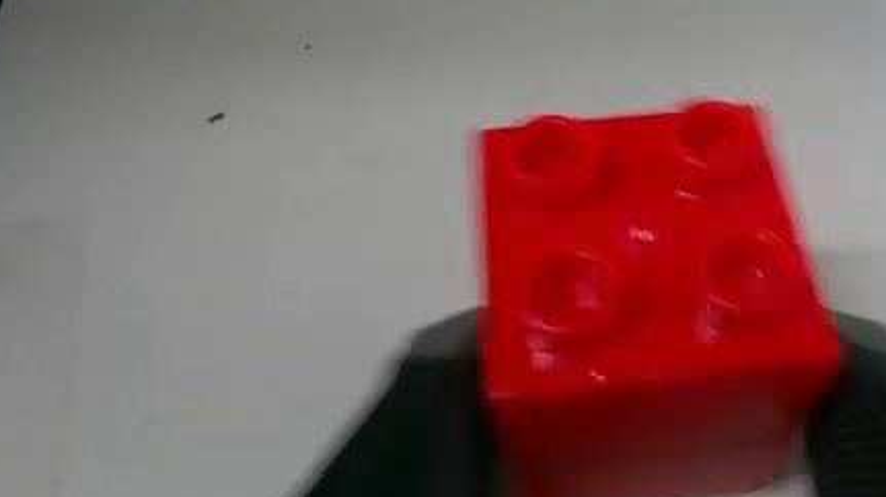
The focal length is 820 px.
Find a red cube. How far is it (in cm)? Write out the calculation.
Pixel: (660, 331)
Opposite edges: (484, 323), (816, 287)
Size in pixels = √((816 - 484)² + (323 - 287)²) = 334 px
Real size ≈ 3.1 cm
Depth = focal length · real size / size in pixels = 820 · 3.1 / 334 = 7.6 cm
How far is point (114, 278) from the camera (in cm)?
11.7
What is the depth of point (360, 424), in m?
0.074
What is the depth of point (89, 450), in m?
0.102
